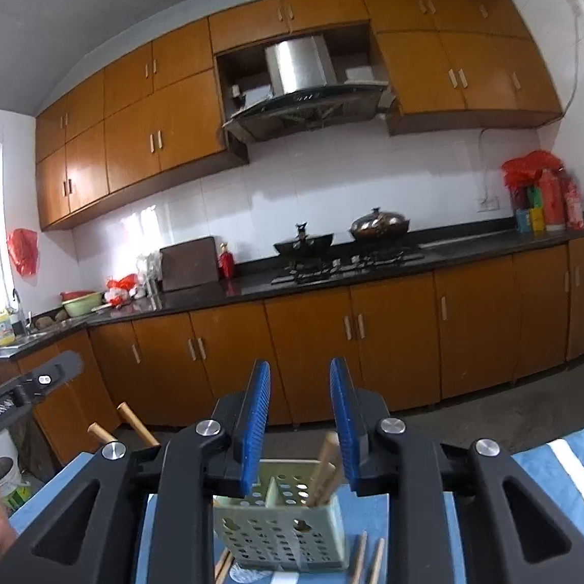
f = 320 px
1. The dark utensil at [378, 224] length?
Approximately 29.6 cm.
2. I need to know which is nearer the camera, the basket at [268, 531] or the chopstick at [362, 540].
Going with the basket.
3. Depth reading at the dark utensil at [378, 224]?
The dark utensil at [378, 224] sits about 147.2 cm away.
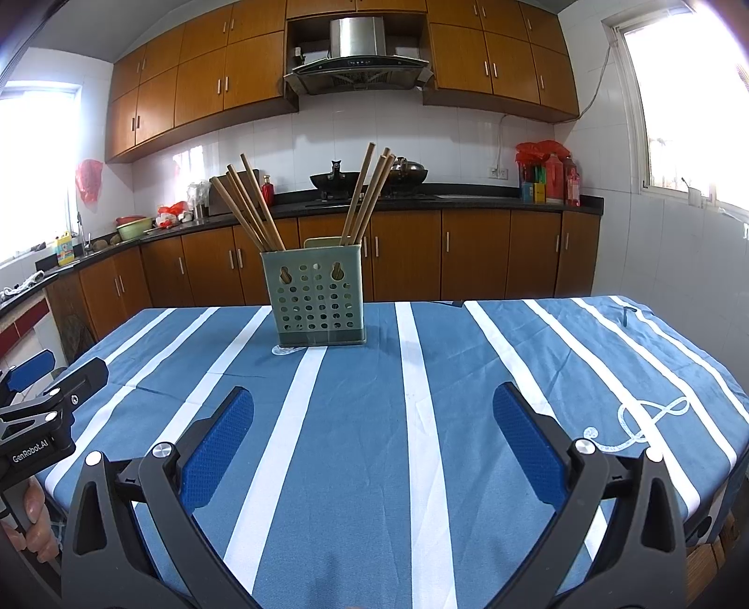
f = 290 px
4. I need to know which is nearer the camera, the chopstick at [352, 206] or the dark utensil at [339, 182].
Going with the chopstick.
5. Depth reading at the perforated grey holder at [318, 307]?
The perforated grey holder at [318, 307] sits about 39.1 cm away.
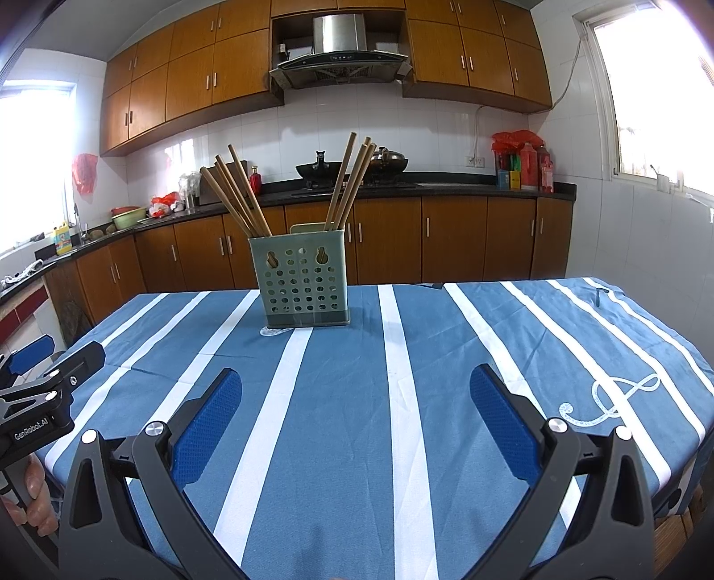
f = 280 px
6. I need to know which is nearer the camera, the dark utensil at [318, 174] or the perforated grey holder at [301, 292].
Going with the perforated grey holder.
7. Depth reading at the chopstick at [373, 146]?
The chopstick at [373, 146] sits about 28.2 cm away.
